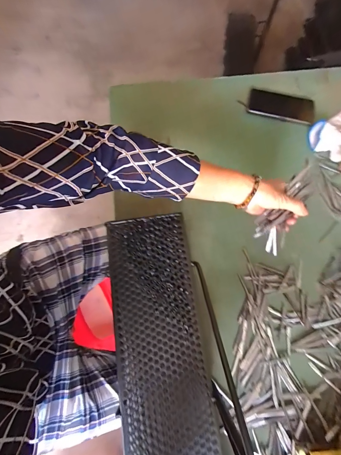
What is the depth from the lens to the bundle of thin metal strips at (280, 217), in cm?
40.2
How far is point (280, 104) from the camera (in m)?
0.560
